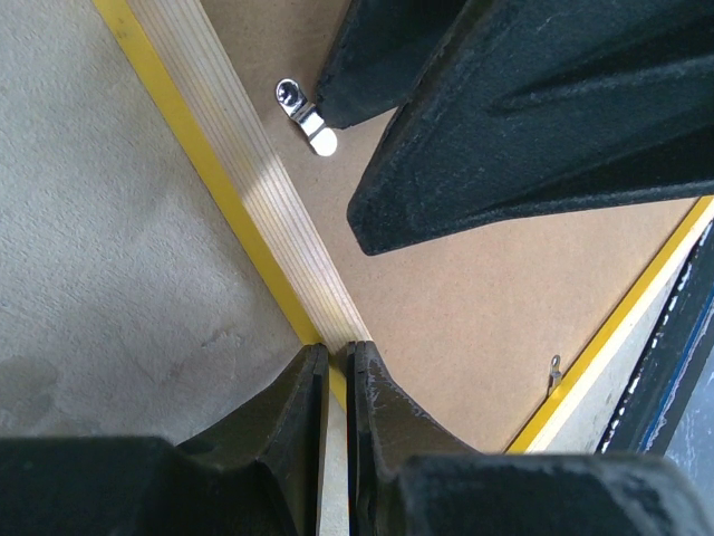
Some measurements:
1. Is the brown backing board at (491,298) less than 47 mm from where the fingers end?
No
